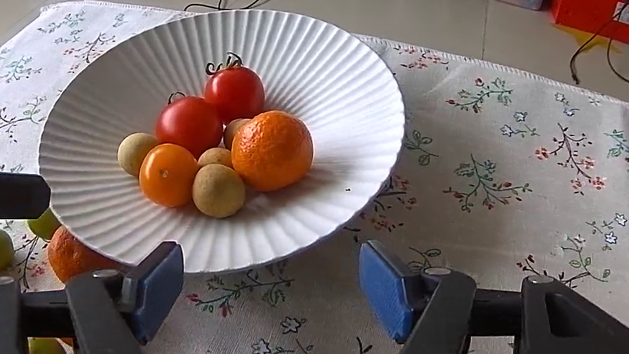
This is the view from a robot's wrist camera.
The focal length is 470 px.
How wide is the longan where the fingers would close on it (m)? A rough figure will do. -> ~0.03 m.
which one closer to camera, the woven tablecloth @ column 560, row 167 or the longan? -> The longan.
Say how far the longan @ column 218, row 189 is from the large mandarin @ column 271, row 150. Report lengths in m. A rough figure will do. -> ~0.03 m.
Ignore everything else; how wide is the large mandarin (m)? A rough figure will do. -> ~0.04 m.
